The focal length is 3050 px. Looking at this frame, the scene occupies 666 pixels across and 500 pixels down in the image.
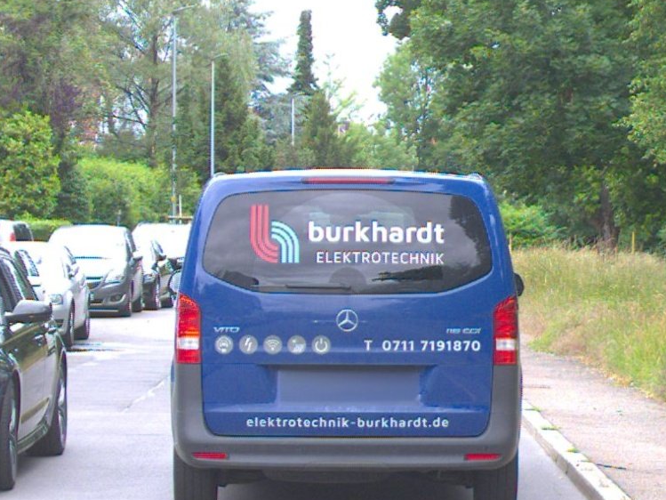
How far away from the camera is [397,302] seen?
15.3 metres

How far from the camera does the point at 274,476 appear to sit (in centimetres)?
1520

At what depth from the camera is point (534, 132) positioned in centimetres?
5420

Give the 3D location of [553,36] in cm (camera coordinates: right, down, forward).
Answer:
(392, -379, 5420)

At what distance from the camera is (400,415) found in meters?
15.2

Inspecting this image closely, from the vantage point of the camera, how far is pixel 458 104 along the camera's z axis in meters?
55.7

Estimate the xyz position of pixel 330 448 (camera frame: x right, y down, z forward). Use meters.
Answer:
(-0.01, 0.99, 15.21)

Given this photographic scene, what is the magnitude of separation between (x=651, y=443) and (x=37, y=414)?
5818 mm

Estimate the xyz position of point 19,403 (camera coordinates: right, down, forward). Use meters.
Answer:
(-1.81, 0.88, 17.64)

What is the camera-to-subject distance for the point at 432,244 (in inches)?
601

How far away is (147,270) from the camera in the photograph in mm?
53907

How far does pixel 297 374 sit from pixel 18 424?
2.86 metres

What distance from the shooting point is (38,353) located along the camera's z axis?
18.6 meters

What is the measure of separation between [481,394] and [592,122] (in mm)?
39308

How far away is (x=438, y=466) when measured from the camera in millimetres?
15263
